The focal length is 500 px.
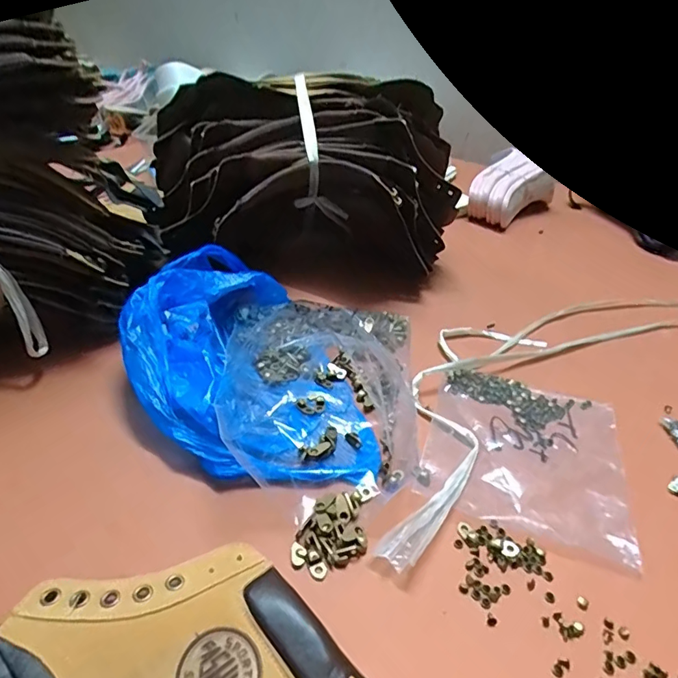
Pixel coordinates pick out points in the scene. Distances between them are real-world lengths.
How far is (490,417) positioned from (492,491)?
0.078 metres

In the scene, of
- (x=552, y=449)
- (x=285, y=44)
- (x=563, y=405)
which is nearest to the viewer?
(x=552, y=449)

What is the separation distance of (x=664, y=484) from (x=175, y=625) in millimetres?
335

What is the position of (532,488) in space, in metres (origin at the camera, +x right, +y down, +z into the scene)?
(0.134, 0.103, 0.345)

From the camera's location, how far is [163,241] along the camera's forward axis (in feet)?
1.700

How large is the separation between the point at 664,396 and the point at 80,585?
0.466 m

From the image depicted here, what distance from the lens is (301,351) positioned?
45.1cm

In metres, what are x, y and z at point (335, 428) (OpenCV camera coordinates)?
(-0.003, 0.068, 0.379)

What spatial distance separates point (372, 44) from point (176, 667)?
1.235 meters

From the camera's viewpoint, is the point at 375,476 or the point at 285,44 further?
the point at 285,44

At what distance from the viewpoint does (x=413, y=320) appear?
0.514 meters

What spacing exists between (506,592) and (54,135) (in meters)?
0.434

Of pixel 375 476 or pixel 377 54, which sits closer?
pixel 375 476

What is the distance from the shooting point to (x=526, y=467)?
0.361 m

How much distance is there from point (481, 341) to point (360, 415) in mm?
167

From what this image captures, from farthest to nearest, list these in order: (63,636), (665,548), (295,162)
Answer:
1. (295,162)
2. (665,548)
3. (63,636)

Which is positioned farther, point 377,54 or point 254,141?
point 377,54

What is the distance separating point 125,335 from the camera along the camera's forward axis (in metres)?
0.381

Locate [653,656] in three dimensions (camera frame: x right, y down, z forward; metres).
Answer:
(0.166, 0.167, 0.263)

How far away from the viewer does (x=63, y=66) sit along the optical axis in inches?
12.95

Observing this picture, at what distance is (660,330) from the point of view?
51.8 cm

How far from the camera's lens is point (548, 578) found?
29.4cm

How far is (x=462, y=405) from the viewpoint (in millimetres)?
411
